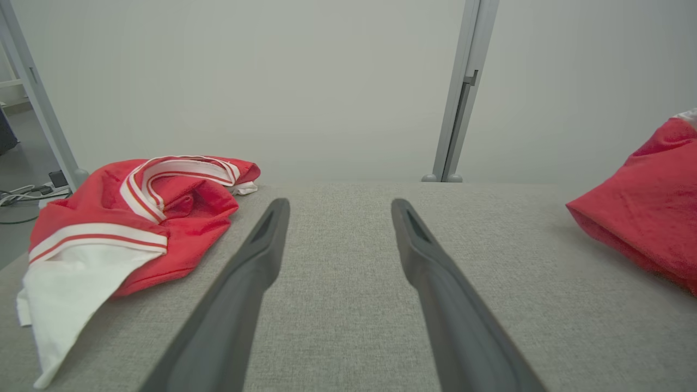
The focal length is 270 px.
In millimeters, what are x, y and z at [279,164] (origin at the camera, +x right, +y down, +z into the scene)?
(-179, -66, 689)

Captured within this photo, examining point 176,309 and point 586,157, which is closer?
point 176,309

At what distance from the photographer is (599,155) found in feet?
2.23

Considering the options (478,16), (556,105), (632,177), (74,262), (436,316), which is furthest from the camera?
(556,105)

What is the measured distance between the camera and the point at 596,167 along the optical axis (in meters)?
0.70

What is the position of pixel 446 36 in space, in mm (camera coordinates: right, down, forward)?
(208, -325, 552)

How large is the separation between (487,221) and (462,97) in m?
0.42

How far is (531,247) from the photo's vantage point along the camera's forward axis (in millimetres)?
272

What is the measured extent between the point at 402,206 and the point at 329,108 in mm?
562

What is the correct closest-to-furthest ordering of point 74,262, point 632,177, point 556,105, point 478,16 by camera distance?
point 74,262 → point 632,177 → point 478,16 → point 556,105

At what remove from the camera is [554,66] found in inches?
22.70

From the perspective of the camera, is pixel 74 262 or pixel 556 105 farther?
pixel 556 105

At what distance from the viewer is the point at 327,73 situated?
23.03 inches

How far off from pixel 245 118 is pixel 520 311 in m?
0.63

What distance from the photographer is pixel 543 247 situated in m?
0.27

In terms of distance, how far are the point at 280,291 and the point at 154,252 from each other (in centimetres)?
11.6

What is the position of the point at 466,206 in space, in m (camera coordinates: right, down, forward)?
(0.154, 0.021, 0.345)

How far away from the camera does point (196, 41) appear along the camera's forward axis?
0.55 m

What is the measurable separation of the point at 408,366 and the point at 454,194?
25.8 cm

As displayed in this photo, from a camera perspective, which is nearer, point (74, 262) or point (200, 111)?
point (74, 262)

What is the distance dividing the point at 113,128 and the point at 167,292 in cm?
64.3

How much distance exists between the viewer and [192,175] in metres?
0.30

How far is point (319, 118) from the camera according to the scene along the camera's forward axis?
2.074 ft
